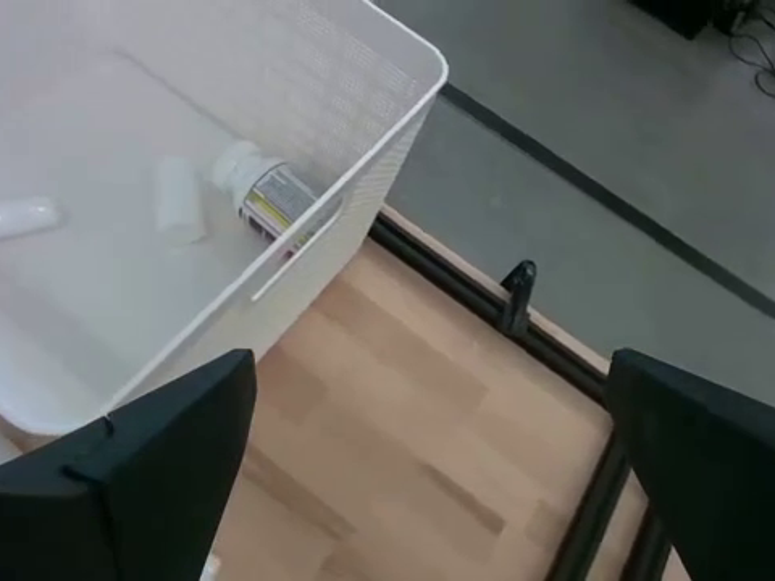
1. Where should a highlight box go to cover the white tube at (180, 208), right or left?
Left.
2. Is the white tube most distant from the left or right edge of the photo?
Right.
